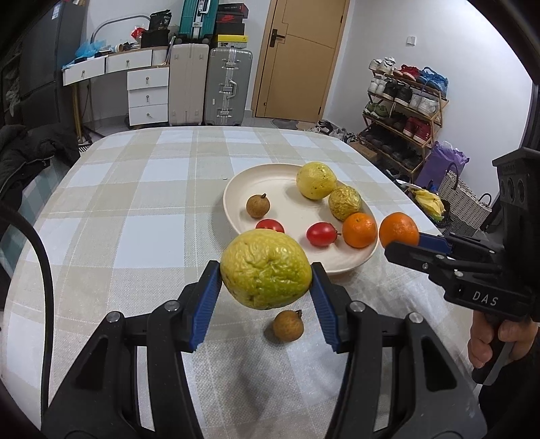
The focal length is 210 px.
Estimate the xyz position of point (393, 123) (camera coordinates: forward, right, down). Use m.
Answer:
(1.494, 1.164, -0.795)

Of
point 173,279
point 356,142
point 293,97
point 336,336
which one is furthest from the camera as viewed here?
point 293,97

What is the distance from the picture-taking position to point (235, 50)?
144.2 centimetres

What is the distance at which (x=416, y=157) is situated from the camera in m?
1.436

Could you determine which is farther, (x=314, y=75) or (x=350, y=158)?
(x=314, y=75)

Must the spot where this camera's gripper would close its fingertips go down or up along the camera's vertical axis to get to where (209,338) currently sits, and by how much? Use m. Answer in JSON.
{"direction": "down", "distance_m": 0.080}

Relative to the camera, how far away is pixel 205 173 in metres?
0.360

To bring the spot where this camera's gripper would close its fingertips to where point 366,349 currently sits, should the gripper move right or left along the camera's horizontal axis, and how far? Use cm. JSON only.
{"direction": "right", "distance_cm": 3.3}

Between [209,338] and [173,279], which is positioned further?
[173,279]

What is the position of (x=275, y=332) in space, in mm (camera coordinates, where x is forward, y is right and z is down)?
(161, 10, 107)

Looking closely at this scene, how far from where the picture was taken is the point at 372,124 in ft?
6.087

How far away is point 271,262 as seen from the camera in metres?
0.103

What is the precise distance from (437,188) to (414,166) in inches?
17.66

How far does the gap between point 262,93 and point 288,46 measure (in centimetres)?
72.7

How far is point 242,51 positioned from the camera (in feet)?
4.812

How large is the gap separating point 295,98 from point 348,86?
0.739 metres

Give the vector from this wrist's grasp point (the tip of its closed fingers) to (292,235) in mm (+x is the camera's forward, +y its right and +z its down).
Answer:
(144, 37, -3)

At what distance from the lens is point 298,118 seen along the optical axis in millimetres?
2662

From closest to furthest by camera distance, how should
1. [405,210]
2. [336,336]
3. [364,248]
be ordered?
[336,336] → [364,248] → [405,210]

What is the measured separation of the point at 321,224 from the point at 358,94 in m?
2.525

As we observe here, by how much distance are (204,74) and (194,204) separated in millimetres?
1796

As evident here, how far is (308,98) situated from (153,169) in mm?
2710

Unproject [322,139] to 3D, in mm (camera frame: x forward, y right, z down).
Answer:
(636, 188, -238)

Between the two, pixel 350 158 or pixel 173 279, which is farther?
pixel 350 158

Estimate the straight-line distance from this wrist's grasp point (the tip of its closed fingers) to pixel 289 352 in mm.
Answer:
101

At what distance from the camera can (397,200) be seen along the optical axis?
0.423 m

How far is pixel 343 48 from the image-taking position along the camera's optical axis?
201.6 cm
